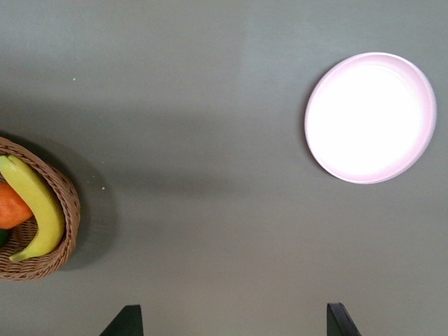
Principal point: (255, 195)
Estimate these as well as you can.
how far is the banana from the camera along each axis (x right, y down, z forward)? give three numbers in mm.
(-340, -20, 458)
